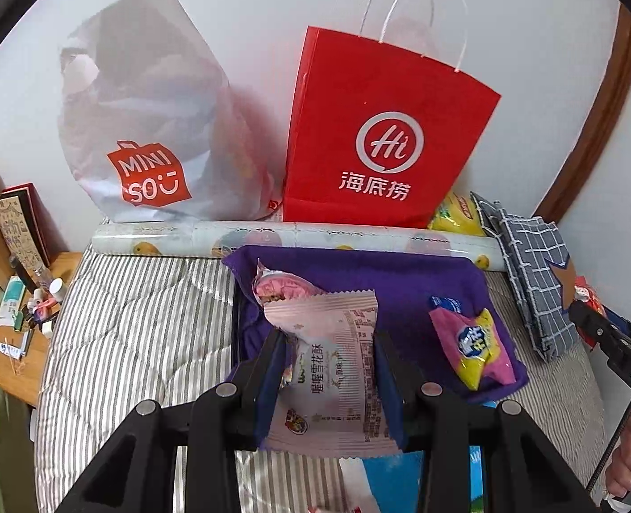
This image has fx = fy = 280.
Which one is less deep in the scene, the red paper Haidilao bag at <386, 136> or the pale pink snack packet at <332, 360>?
The pale pink snack packet.
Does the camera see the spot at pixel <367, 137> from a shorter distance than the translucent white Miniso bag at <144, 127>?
No.
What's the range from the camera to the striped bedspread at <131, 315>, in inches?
~10.1 inches.
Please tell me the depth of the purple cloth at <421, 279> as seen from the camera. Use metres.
~0.363 metres.
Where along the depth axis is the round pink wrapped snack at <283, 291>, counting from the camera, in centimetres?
~25.8 centimetres.
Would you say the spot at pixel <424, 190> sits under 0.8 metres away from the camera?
Yes.
